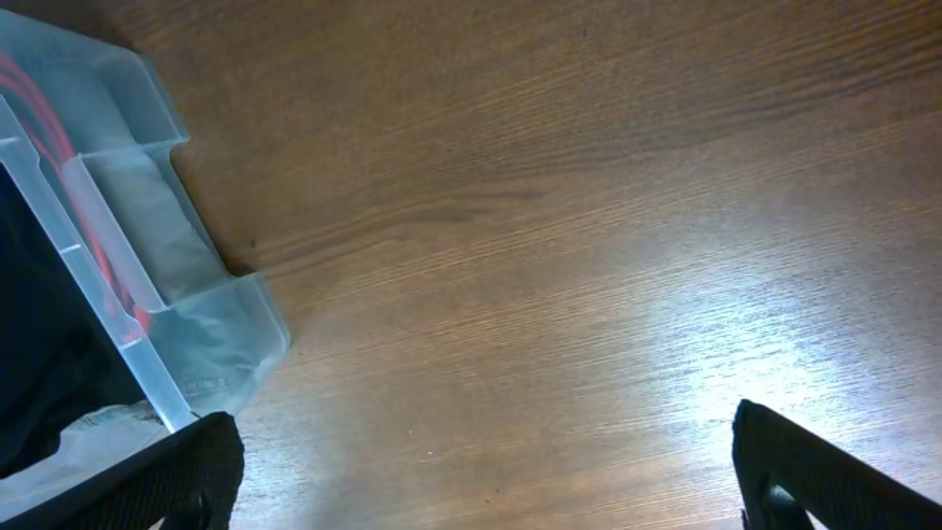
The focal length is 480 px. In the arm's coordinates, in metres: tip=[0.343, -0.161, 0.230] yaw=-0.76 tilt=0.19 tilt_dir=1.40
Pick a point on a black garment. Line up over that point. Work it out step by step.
Black garment: at (66, 377)
Going straight down, the gripper lands at: (506, 220)
Gap right in the picture ~ -0.288 m
Gap up in the picture ~ -0.100 m
Picture right, in the arm's axes = (cos(yaw), sin(yaw)) = (cos(-0.76), sin(-0.76)) = (0.725, -0.689)
Picture up, in the arm's axes = (-sin(yaw), cos(yaw)) = (0.689, 0.725)
Move = gap right * picture right + gap up * picture up = -0.288 * (0.725, -0.689) + (-0.100) * (0.689, 0.725) = (-0.278, 0.126) m
Goal = tip + move = (0.343, -0.161) + (-0.278, 0.126) = (0.065, -0.035) m
Length of the move = sqrt((-0.278)**2 + 0.126**2) = 0.305 m
Lined up before the move (within 0.02 m)? 0.305 >= 0.02, so no
